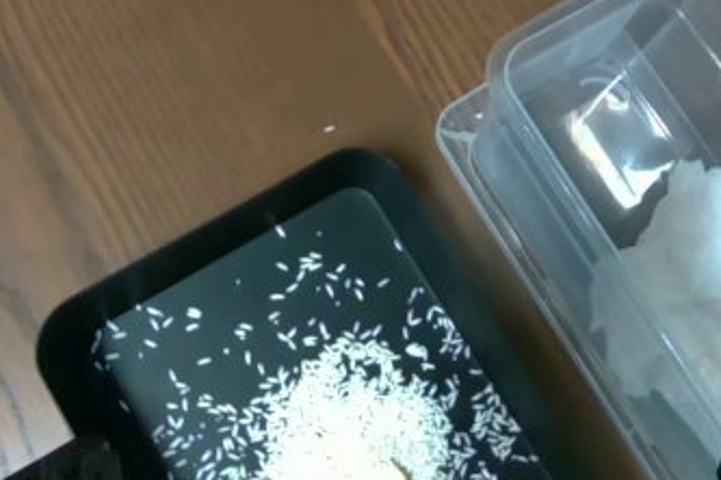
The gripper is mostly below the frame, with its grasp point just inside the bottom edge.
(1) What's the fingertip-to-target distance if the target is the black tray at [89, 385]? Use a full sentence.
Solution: The distance separating the black tray from the fingertips is 0.299 m.
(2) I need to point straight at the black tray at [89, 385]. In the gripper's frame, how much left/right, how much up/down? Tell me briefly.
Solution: It's 0.161 m left and 0.151 m down.
